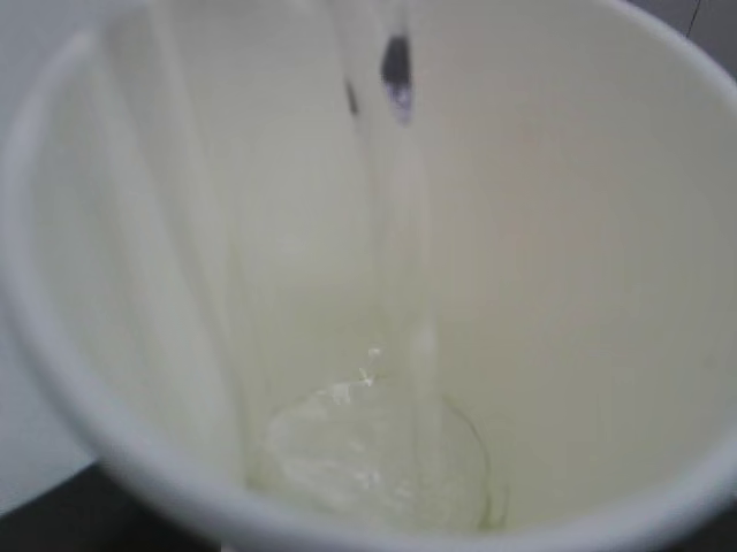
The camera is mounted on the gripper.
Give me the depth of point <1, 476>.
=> 10.9 in
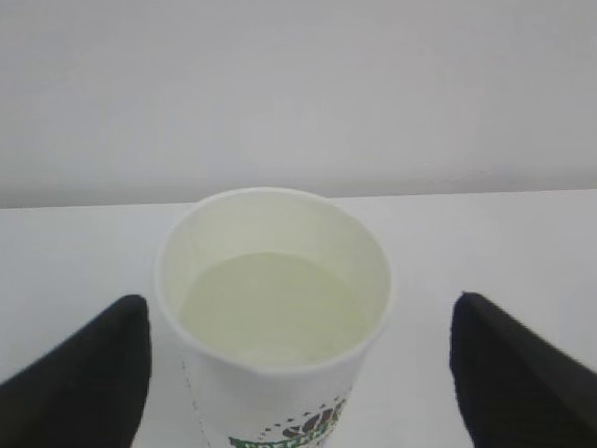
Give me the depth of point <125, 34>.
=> 12.4 in
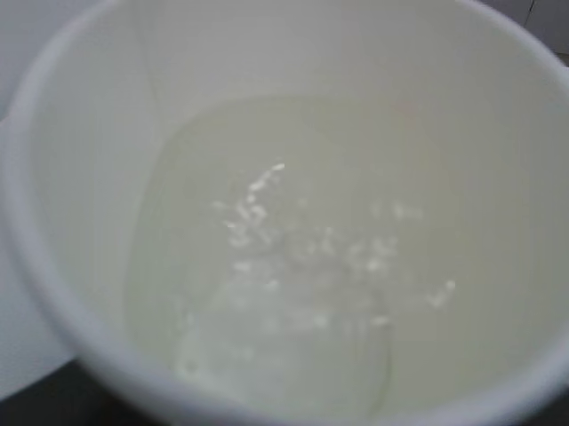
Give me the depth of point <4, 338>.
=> 11.0 in
